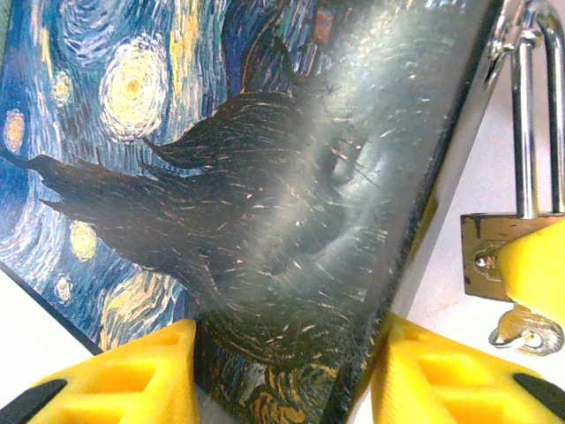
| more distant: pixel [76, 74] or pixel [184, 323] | pixel [76, 74] |
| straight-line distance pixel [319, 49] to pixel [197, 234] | 0.053 metres |
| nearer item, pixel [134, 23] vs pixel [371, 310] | pixel [371, 310] |
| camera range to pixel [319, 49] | 0.073 metres |
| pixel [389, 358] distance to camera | 0.071 metres |
